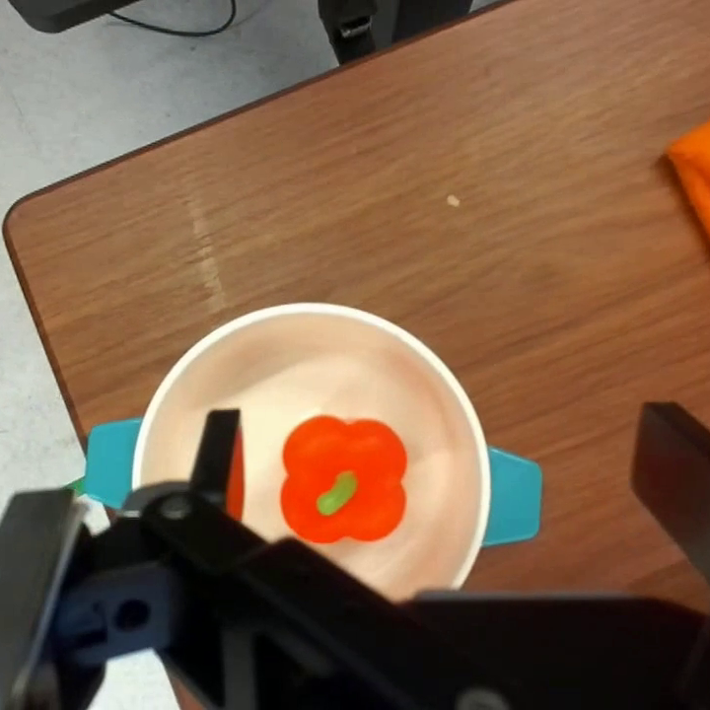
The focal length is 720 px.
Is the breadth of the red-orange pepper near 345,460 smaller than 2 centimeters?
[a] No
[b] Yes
[a] No

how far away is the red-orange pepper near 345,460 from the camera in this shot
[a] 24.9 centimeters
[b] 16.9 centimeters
[a] 24.9 centimeters

